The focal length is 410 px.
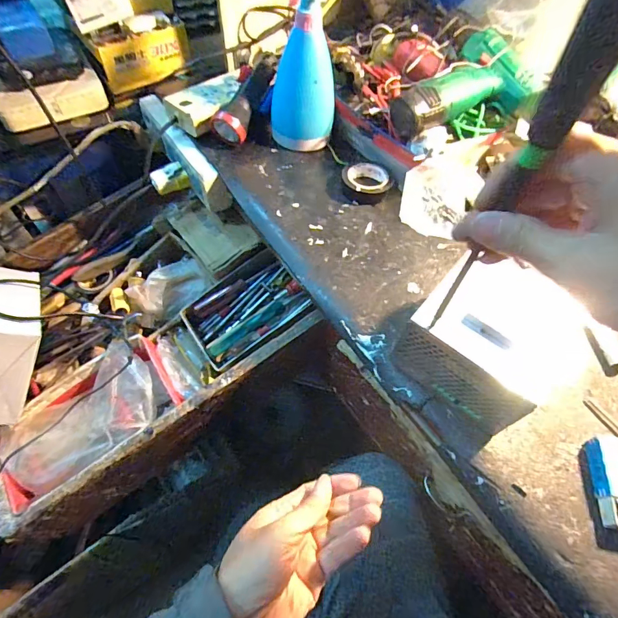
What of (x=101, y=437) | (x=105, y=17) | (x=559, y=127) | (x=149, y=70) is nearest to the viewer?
(x=559, y=127)

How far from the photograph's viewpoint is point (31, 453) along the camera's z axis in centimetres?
47.2

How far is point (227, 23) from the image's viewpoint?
1.900 ft

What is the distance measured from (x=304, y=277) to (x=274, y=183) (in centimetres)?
15.2

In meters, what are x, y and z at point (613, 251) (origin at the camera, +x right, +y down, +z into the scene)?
(0.130, -0.025, 0.174)

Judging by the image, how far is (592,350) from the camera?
1.286 ft

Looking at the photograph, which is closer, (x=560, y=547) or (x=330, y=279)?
(x=560, y=547)

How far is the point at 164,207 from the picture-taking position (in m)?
0.606

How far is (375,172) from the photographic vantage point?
52.0cm

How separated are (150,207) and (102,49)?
222 mm

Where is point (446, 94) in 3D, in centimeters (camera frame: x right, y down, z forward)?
(15.6, -24.4, 46.2)

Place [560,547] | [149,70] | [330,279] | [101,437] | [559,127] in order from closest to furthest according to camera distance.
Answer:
[559,127], [560,547], [330,279], [101,437], [149,70]

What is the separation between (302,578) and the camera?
291 millimetres

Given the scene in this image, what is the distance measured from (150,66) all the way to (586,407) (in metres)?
0.717

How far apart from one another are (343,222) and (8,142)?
0.470 m

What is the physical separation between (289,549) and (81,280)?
0.519 meters

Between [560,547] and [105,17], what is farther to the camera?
[105,17]

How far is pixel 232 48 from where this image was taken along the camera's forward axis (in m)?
0.607

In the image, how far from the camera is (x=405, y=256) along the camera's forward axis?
1.509ft

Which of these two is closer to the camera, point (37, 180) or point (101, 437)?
point (101, 437)

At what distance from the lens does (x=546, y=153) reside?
0.605ft

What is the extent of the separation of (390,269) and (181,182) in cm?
31.9

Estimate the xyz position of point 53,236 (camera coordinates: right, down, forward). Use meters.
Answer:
(-0.388, -0.110, 0.617)
